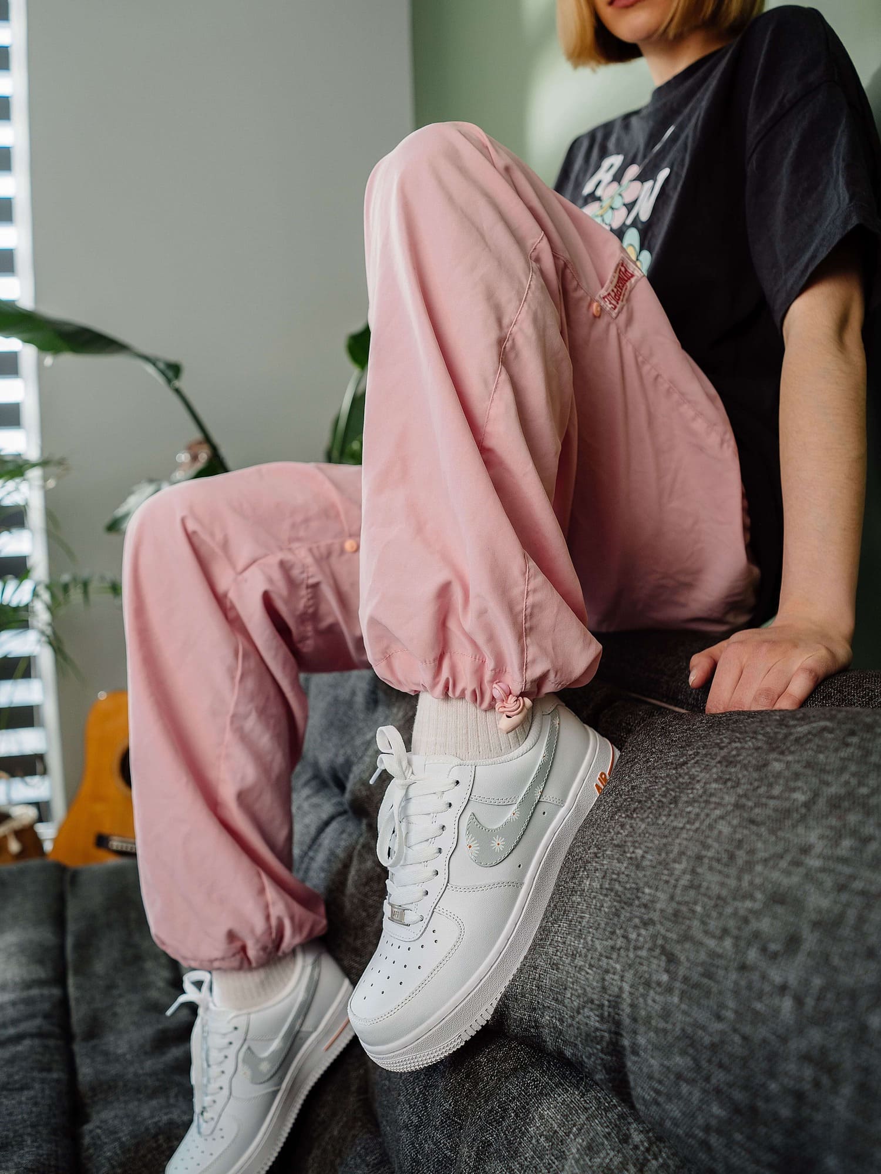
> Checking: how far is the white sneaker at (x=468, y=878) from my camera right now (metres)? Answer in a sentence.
The camera is 0.747 meters from the white sneaker at (x=468, y=878).
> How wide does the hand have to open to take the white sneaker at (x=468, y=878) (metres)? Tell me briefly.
Looks like 0.103 meters.
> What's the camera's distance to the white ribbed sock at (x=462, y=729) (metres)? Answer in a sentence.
Its depth is about 0.764 meters.
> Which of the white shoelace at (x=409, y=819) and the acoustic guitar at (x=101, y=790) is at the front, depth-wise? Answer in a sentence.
The nearer one is the white shoelace.
